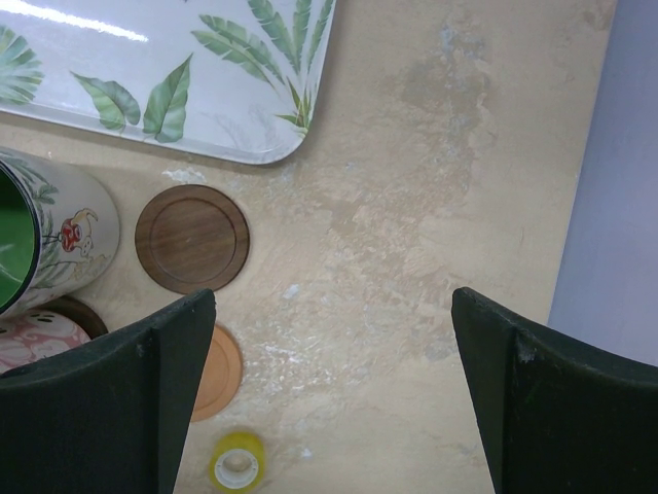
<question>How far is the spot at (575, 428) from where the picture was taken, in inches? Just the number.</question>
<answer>2.9</answer>
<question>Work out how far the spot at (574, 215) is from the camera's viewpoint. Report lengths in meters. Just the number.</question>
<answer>0.386</answer>
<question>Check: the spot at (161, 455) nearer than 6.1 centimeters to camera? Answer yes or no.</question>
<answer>No.</answer>
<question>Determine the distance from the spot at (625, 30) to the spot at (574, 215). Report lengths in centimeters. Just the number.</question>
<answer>17.9</answer>
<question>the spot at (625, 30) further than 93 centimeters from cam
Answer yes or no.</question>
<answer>No.</answer>
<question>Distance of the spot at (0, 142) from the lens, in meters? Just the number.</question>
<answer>0.305</answer>
